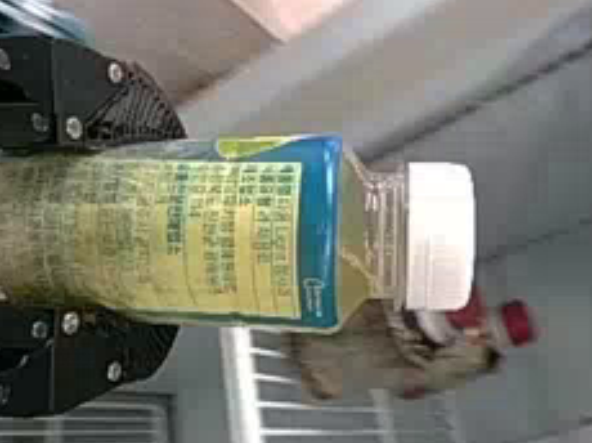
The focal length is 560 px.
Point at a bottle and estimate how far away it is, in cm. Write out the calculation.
Pixel: (230, 230)
Opposite edges: (184, 142), (184, 320)
Apparent span = 320 - 142 = 178 px
Actual span: about 4.7 cm
Depth = focal length * actual span / apparent span = 560 * 4.7 / 178 = 14.8 cm
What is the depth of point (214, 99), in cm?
34.9
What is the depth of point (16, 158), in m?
0.150
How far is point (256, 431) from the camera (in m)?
0.322
